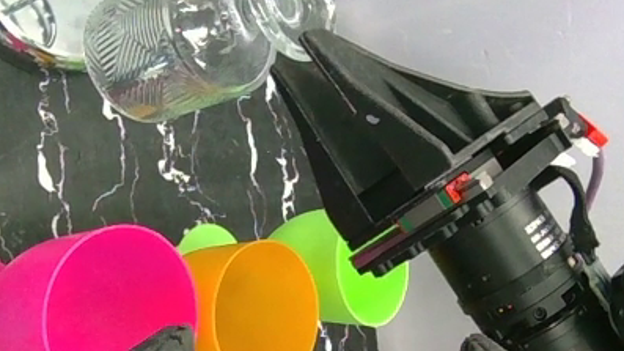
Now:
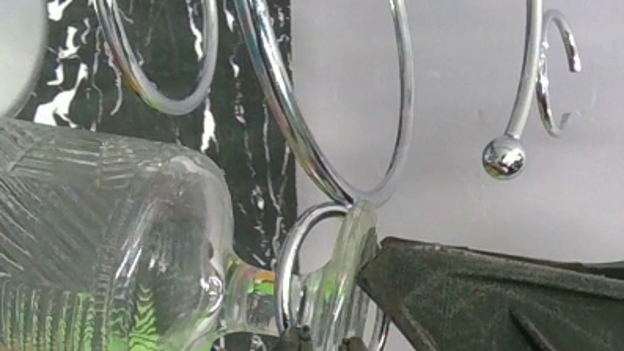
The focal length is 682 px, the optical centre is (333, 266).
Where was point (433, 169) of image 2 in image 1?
hidden
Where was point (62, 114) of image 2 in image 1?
hidden
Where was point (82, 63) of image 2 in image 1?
hidden
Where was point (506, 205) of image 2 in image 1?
hidden
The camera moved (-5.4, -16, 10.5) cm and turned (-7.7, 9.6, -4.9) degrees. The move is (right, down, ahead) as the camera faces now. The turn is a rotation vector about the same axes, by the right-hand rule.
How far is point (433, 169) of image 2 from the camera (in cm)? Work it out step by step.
Same point in image 1: hidden, so can't triangulate
Estimated depth ≈ 54.4 cm
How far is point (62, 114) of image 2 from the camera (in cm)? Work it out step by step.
Same point in image 1: hidden, so can't triangulate
Estimated depth ≈ 36.8 cm
